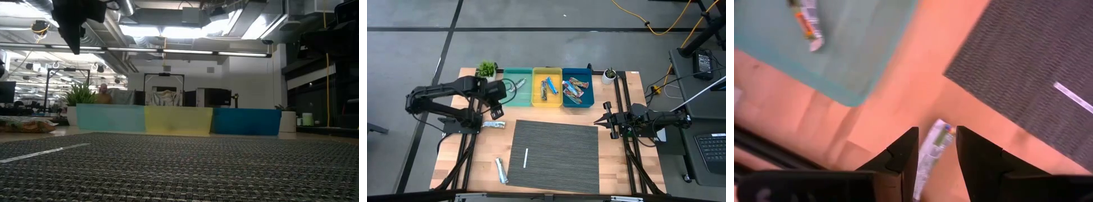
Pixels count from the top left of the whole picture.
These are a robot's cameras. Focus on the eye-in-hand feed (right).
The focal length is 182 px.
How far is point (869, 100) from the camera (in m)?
0.280
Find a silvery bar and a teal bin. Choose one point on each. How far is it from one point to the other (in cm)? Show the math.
Silvery bar: pixel (931, 151), depth: about 27.2 cm
Teal bin: pixel (855, 56), depth: about 27.5 cm
Gap across the image: about 18.4 cm
Depth gap = 27.5 - 27.2 = 0.3 cm
Distance = sqrt(gap across the image^2 + depth gap^2) = sqrt(18.4^2 + 0.3^2) = 18.4 cm
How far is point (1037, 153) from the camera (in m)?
0.304
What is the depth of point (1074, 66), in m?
0.300
